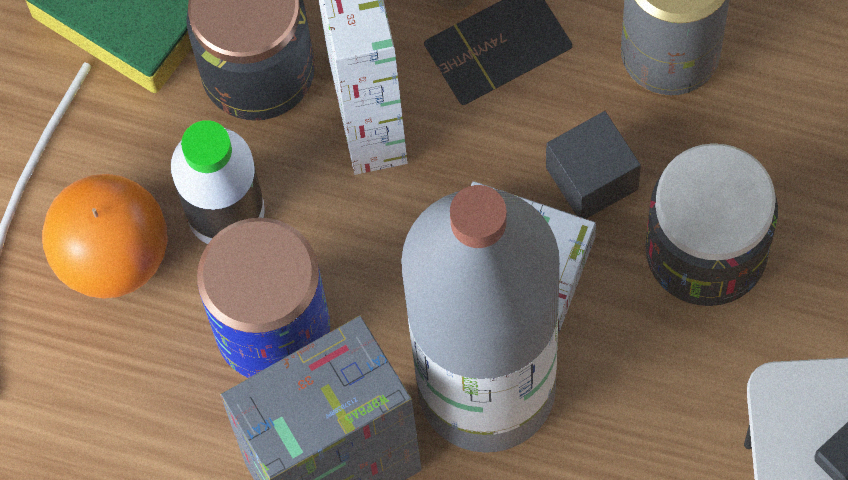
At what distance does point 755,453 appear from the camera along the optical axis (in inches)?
61.80

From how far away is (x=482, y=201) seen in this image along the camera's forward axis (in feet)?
4.71

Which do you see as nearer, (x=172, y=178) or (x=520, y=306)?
(x=520, y=306)

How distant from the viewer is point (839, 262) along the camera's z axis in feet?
5.73

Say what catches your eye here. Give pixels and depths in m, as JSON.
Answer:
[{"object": "bottle", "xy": [483, 317], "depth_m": 1.483}, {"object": "can", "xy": [261, 293], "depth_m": 1.637}]

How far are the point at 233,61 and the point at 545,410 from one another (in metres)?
0.29

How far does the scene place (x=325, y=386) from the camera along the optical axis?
61.68 inches

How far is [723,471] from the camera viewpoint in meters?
1.70

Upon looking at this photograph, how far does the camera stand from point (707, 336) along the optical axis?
1.73m

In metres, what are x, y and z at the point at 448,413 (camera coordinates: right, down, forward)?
(0.015, 0.106, 1.652)

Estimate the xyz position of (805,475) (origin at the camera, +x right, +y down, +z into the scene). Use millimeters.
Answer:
(220, 136, 1564)

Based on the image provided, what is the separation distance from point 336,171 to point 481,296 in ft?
1.08

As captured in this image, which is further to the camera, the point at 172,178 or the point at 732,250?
the point at 172,178

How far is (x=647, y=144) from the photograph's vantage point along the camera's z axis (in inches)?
70.06

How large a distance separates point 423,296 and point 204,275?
0.656 feet

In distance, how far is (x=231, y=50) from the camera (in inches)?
66.93

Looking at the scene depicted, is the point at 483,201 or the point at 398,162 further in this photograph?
the point at 398,162

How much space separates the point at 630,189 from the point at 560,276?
0.08 metres
